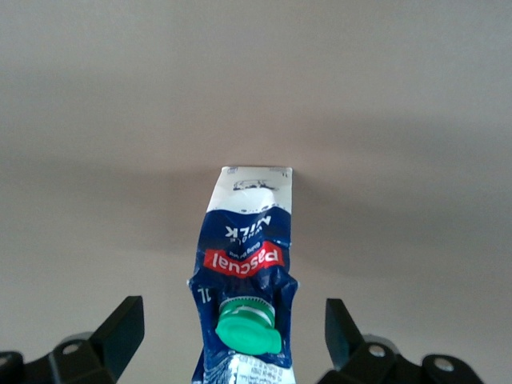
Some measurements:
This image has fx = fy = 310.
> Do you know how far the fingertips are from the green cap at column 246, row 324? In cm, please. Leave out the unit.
1.4
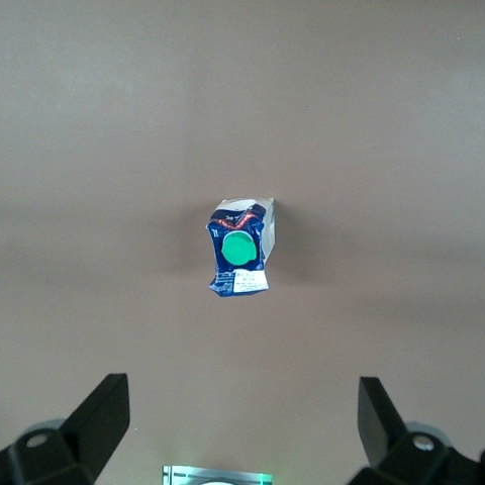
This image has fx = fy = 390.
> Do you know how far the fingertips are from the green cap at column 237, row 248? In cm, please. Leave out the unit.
23.0
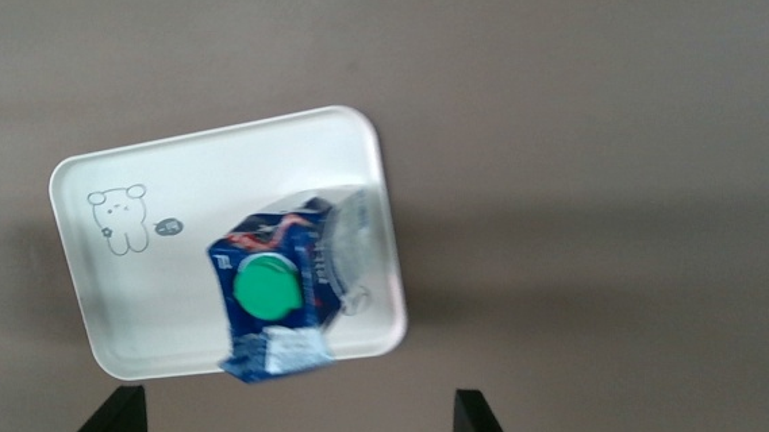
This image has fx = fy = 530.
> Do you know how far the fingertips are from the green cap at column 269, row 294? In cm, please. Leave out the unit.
11.8
